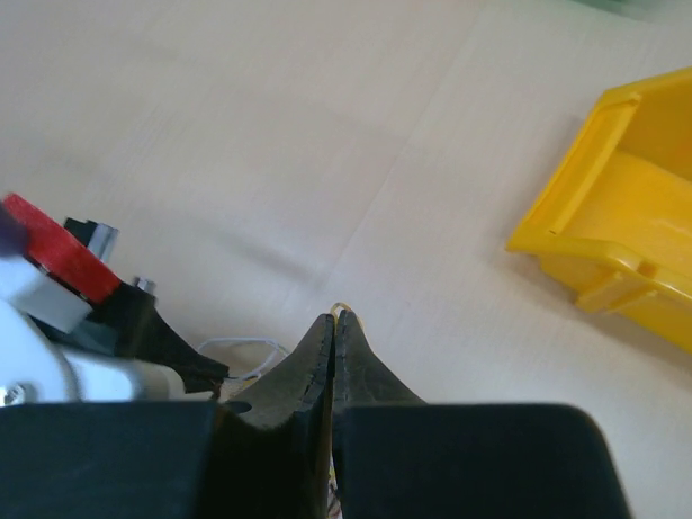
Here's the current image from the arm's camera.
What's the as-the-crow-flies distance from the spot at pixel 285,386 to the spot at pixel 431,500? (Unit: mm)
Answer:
59 mm
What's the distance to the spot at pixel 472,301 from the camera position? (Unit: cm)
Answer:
27.1 cm
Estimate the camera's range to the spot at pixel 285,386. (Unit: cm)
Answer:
8.5 cm
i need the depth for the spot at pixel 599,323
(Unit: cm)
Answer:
25.6 cm
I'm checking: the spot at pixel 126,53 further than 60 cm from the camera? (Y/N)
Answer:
N
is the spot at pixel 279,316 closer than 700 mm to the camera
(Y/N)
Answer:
Y
